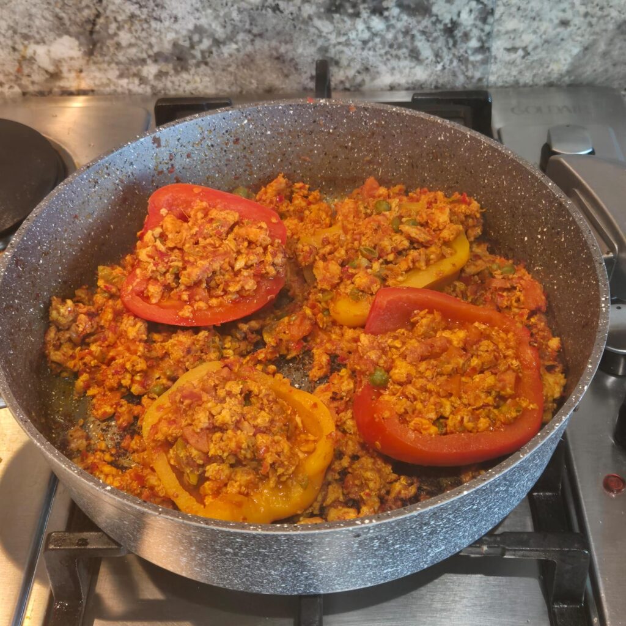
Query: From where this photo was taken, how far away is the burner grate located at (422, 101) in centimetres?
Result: ~59.3 cm
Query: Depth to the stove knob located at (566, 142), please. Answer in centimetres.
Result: ~57.0 cm
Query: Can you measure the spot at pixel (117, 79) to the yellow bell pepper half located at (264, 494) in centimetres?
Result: ~31.5 cm
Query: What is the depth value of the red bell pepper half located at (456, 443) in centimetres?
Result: ~44.6 cm
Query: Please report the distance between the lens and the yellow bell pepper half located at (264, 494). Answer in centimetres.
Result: ~44.1 cm
